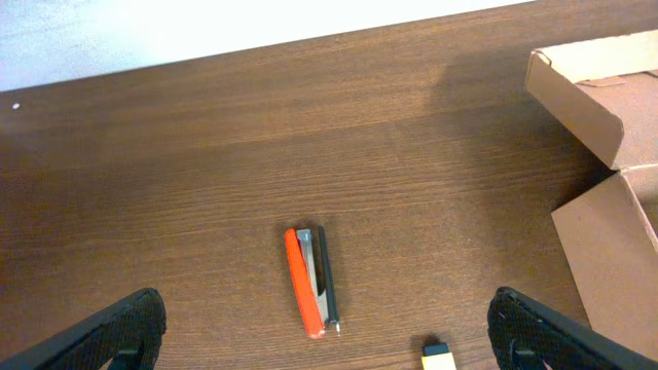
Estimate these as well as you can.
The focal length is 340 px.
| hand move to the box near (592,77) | Right by 27 cm; up by 2 cm; forward by 28 cm |
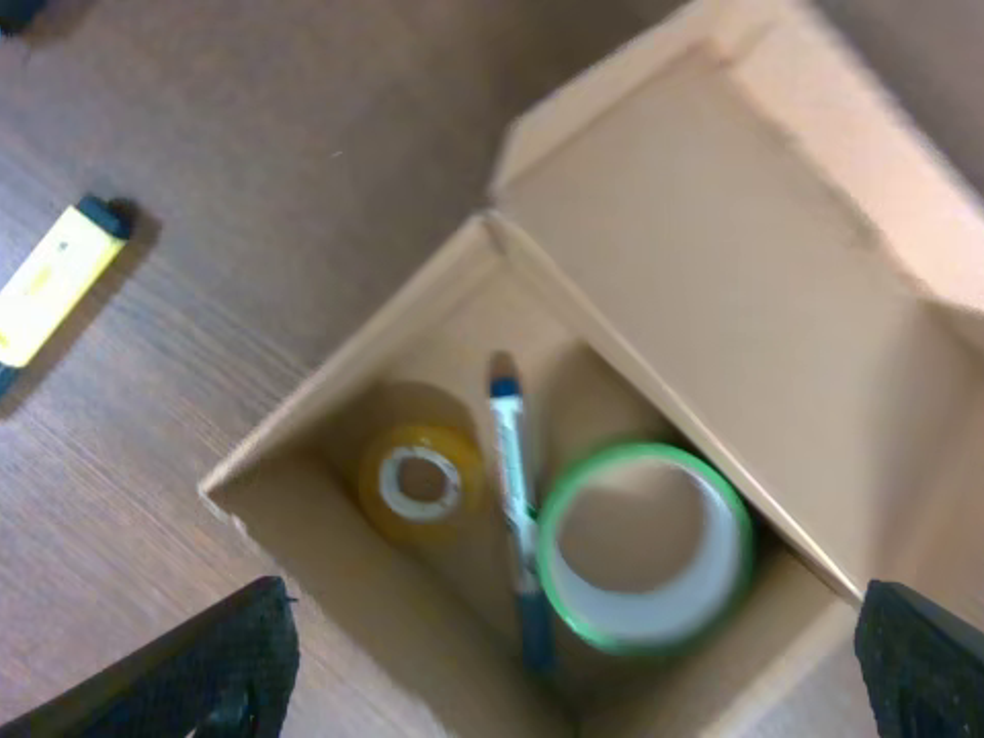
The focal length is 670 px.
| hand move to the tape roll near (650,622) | Right by 3 cm; down by 16 cm; forward by 16 cm |
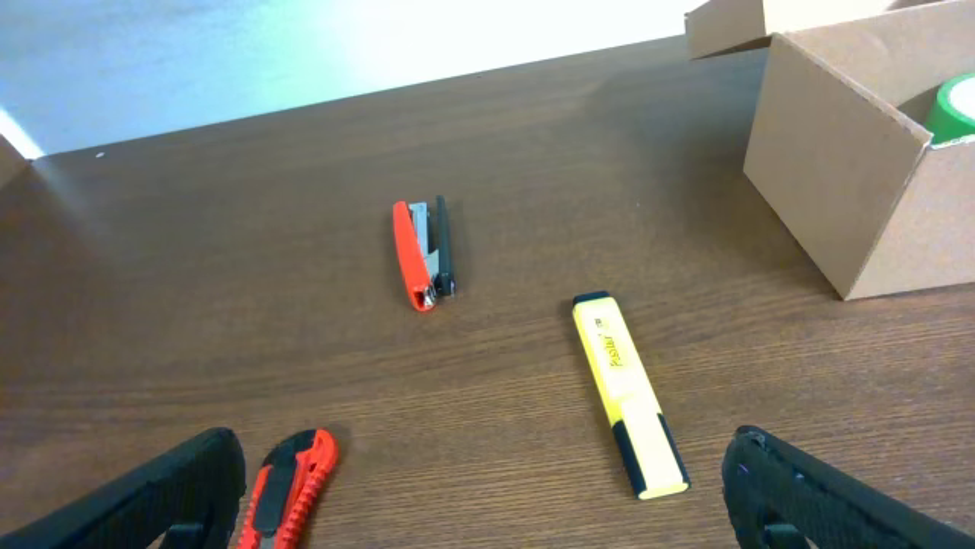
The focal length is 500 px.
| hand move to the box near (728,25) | Right by 17 cm; up by 8 cm; forward by 32 cm |
